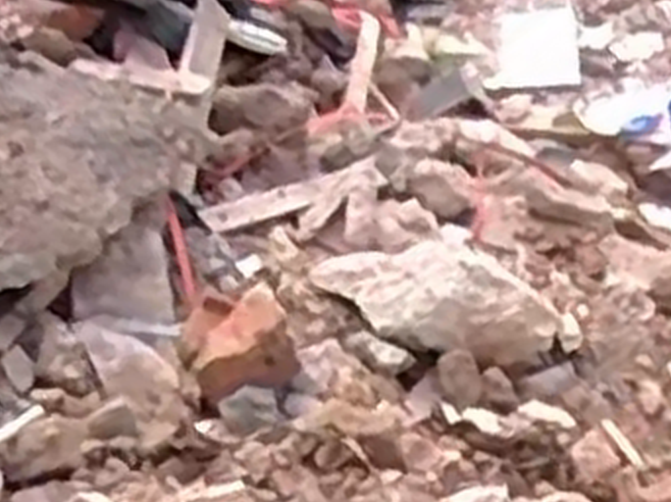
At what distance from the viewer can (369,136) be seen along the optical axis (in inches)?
52.05

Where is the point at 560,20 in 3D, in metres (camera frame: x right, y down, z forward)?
(0.288, -0.296, 1.717)

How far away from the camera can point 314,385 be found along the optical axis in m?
1.071

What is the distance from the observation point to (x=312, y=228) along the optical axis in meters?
1.213

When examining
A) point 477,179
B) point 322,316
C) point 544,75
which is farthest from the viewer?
point 544,75

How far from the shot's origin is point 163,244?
110.0 cm

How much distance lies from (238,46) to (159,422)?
551mm

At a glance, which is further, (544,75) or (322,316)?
(544,75)

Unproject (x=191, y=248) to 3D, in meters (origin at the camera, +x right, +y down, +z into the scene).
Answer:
(-0.126, -0.003, 1.161)

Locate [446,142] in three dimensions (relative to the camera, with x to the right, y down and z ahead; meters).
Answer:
(0.118, -0.116, 1.424)

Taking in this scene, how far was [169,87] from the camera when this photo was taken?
48.95 inches

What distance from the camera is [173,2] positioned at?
135.0 centimetres

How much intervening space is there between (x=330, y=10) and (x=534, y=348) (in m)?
0.651

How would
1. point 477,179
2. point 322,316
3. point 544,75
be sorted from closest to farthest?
point 322,316, point 477,179, point 544,75

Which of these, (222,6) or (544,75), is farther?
(544,75)

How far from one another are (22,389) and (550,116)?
79.9 centimetres

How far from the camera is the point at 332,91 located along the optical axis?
152.2 centimetres

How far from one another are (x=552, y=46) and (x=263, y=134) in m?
0.557

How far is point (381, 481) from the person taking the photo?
94.3 cm

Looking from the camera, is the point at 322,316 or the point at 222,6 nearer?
the point at 322,316

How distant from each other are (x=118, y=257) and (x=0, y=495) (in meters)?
0.241

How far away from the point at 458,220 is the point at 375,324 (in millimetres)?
217

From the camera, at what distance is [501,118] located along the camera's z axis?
155.5 cm
